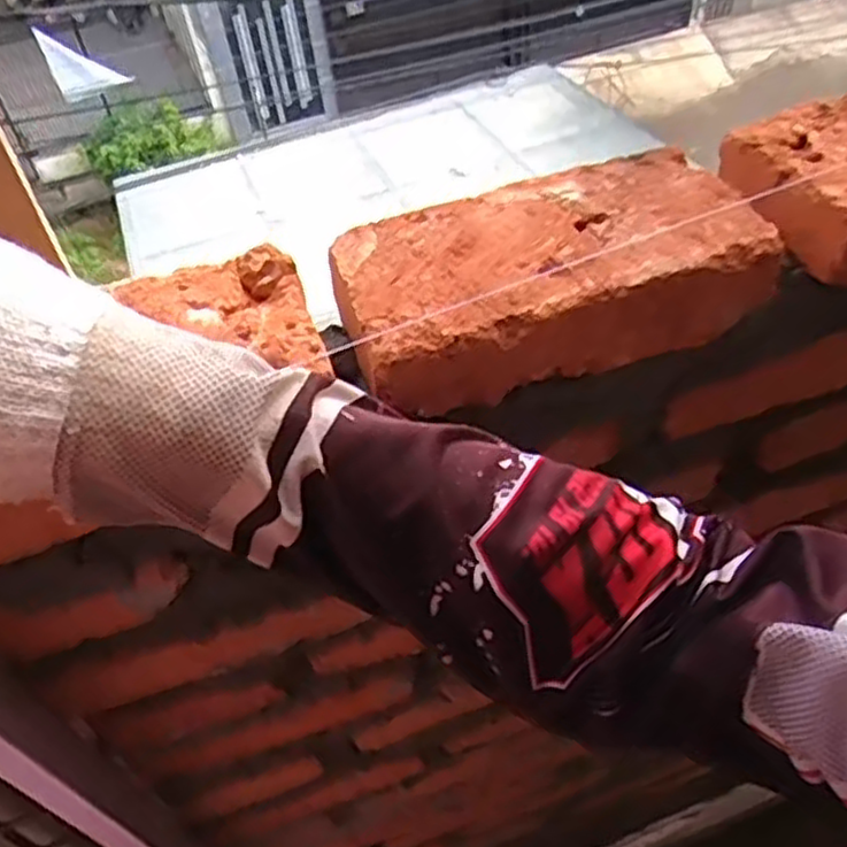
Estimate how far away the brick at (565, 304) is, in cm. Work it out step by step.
Edge pixels: (354, 348), (778, 230)
Physical span ~ 21.7 cm
Apparent span = sqrt((778 - 354)**2 + (348 - 230)**2) = 440 px
Focal length ~ 810 px
Distance = focal length * physical span / apparent span = 810 * 21.7 / 440 = 39.9 cm
